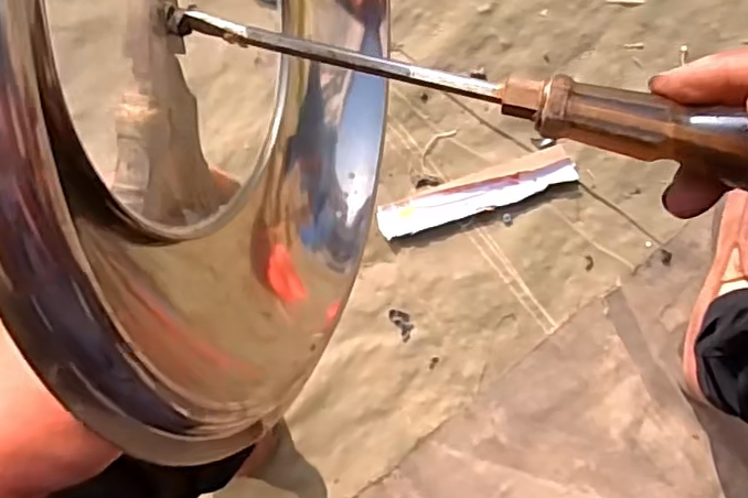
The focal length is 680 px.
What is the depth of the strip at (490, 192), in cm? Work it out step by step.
Endpoints: (378, 229), (574, 161)
Physical size ≈ 20.9 cm
Size in the image = sqrt((574 - 378)^2 + (229 - 161)^2) = 207 px
Distance from the camera = focal length * physical size / size in the image = 680 * 20.9 / 207 = 68.7 cm
